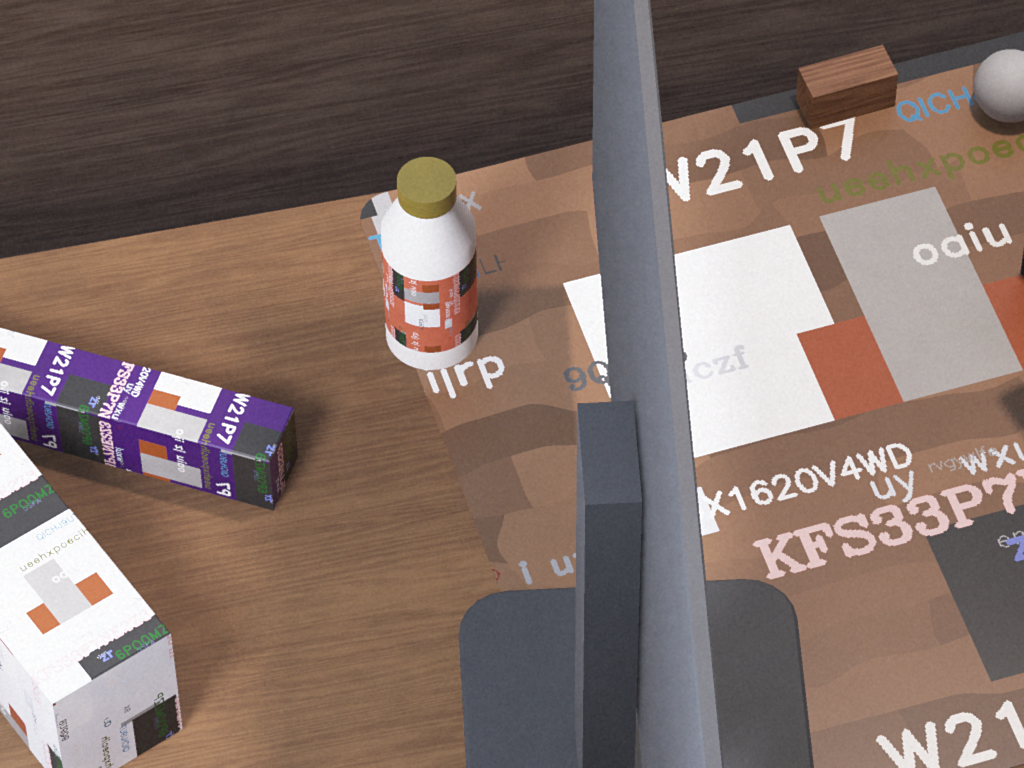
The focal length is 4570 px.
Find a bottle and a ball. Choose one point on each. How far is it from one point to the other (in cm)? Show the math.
Bottle: at (429, 268), depth ~ 232.1 cm
Ball: at (1001, 86), depth ~ 245.8 cm
Gap across the image ~ 32.2 cm
Depth gap = 245.8 - 232.1 = 13.7 cm
Straight-line distance = sqrt(gap across the image**2 + depth gap**2) = sqrt(32.2**2 + 13.7**2) = 35.0 cm
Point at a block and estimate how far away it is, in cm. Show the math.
Location: (846, 87)
Edge pixels: (797, 100), (896, 73)
Apparent size = sqrt((896 - 797)**2 + (100 - 73)**2) = 103 px
Actual size ~ 5.6 cm
Depth = focal length * actual size / apparent size = 4570 * 5.6 / 103 = 248.5 cm
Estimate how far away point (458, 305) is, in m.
2.354
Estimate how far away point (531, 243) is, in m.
2.440
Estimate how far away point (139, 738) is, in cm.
224.1
